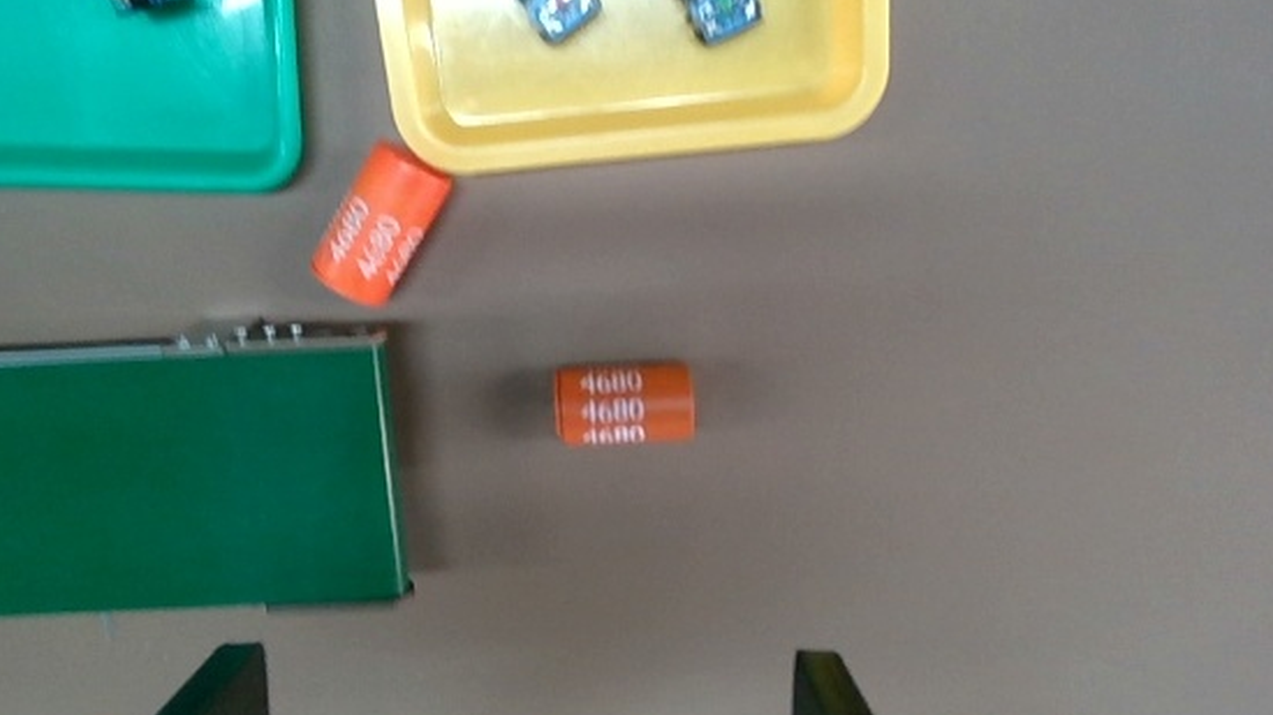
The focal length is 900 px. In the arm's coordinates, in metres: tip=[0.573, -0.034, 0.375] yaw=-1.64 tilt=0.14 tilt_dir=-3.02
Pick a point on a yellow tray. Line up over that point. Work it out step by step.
Yellow tray: at (487, 98)
Spot straight below the gripper: (555, 285)
Offset right in the image ≈ -0.035 m
Offset up in the image ≈ 0.107 m
Image right, in the arm's axes = (cos(yaw), sin(yaw)) = (cos(-1.64), sin(-1.64)) = (-0.069, -0.998)
Image up, in the arm's axes = (-sin(yaw), cos(yaw)) = (0.998, -0.069)
Move = offset right * image right + offset up * image up = -0.035 * (-0.069, -0.998) + 0.107 * (0.998, -0.069) = (0.109, 0.028) m
Goal = tip + move = (0.573, -0.034) + (0.109, 0.028) = (0.682, -0.006) m
Length of the move = sqrt(0.109^2 + 0.028^2) = 0.113 m
Lined up already (within 0.02 m)? 0.113 >= 0.02, so no
